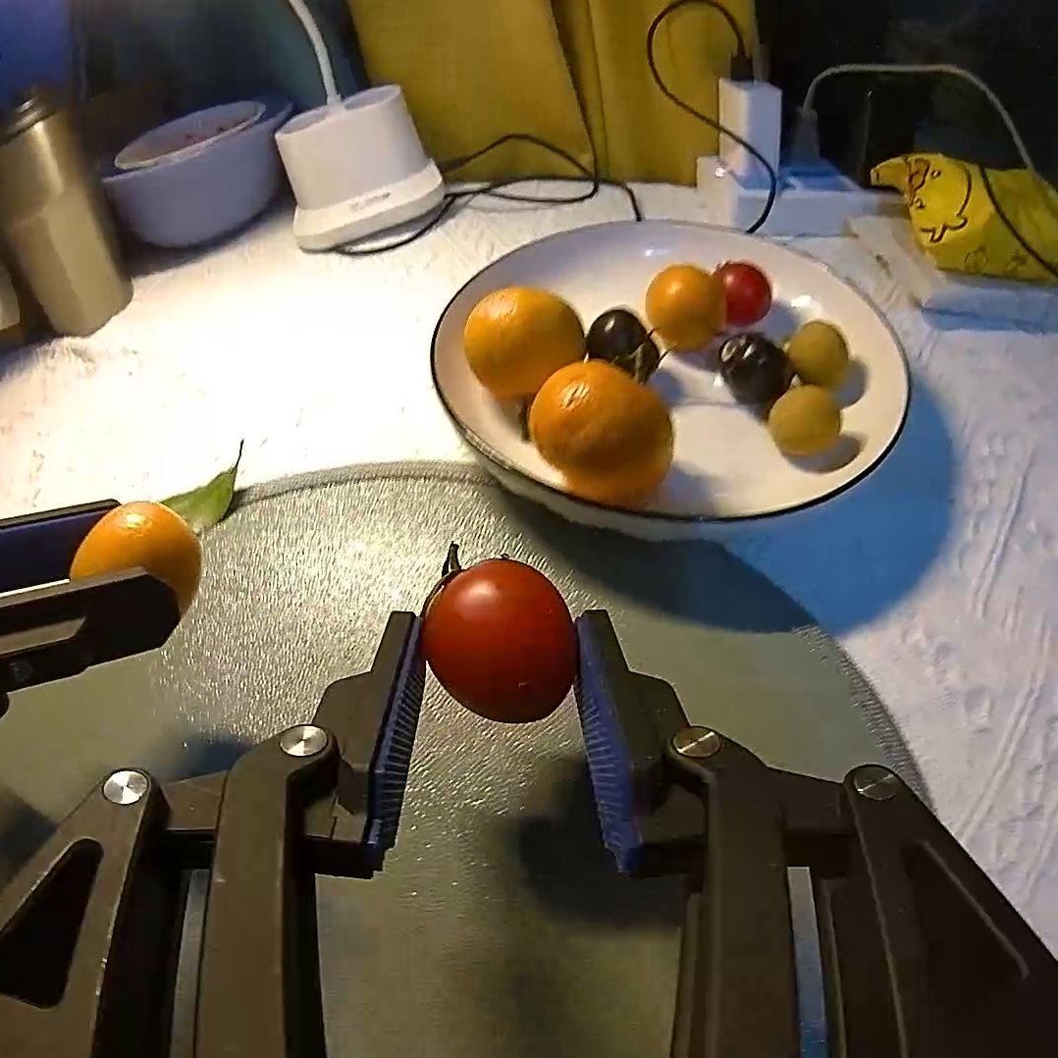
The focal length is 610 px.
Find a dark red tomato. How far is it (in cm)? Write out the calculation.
Position in the image: (496, 631)
Edges: (446, 583), (562, 700)
Apparent size = sqrt((562 - 446)**2 + (700 - 583)**2) = 165 px
Real size ~ 3.2 cm
Depth = focal length * real size / apparent size = 610 * 3.2 / 165 = 11.8 cm
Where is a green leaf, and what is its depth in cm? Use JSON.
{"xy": [201, 506], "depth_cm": 21.1}
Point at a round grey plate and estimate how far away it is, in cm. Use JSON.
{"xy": [502, 968], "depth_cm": 10.4}
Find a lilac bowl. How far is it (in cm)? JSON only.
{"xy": [212, 184], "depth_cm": 34.0}
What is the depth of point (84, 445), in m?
0.25
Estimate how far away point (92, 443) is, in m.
0.25
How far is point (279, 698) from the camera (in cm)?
15.9
